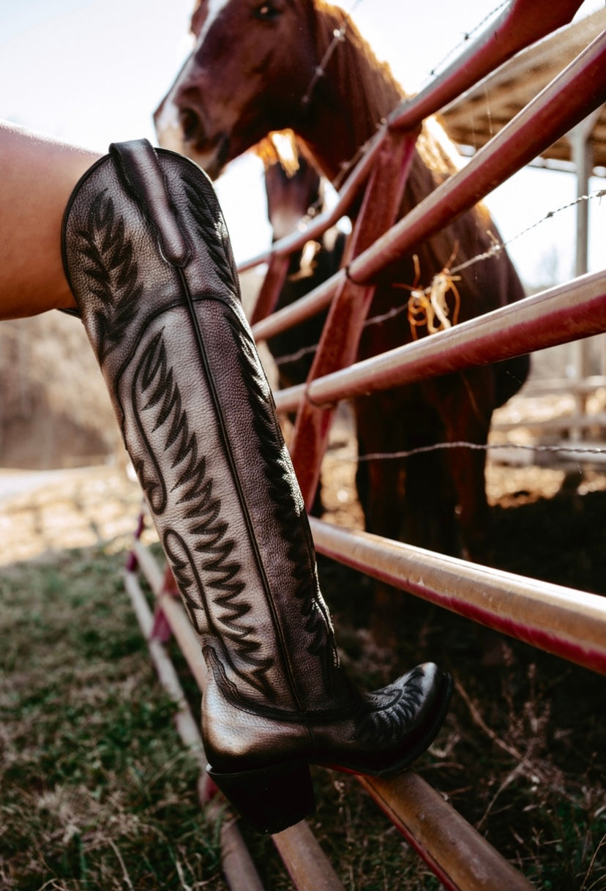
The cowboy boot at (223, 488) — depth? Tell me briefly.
0.479 m or so.
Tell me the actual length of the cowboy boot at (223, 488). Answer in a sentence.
I'd guess 0.441 m.
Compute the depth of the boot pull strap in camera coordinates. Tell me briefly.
0.473 m, roughly.
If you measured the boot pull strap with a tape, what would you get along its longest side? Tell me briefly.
About 0.085 m.
